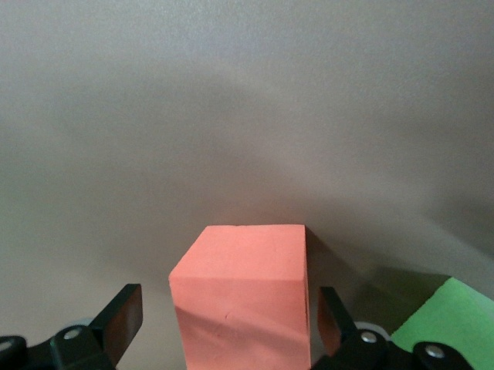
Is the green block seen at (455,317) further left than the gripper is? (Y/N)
N
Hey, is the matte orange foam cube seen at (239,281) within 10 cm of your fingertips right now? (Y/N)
Y
